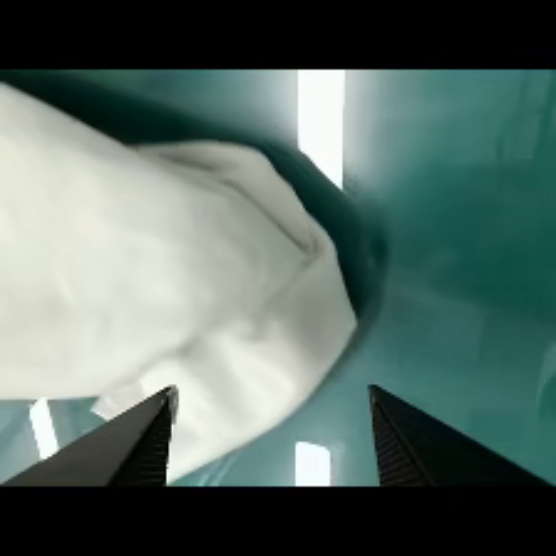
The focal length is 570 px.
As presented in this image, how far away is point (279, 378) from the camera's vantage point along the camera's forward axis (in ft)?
0.688

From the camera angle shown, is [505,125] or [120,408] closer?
[505,125]

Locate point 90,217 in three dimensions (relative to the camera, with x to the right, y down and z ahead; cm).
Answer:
(-5.5, -3.3, 20.7)

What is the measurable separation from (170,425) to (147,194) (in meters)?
0.081

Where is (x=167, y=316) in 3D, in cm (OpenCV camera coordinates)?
(-2.7, 0.3, 20.8)

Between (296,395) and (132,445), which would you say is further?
(296,395)

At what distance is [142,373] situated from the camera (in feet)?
0.765

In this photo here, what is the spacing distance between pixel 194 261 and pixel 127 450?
86mm

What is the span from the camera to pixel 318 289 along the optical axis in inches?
7.93

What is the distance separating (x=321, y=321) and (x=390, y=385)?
45mm

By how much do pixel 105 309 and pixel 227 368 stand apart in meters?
0.053

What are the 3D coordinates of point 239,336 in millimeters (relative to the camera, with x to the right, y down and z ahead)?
(-1, 10, 208)

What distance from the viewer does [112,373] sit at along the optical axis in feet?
0.773

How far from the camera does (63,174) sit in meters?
0.205

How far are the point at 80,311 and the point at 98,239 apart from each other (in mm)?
35

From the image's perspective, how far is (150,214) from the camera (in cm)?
19.5

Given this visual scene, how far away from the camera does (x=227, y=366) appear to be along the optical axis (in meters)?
0.215

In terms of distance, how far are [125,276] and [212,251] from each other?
3.8 centimetres

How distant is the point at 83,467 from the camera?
114mm

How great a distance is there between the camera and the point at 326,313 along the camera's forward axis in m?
0.204

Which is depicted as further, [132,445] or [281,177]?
[281,177]
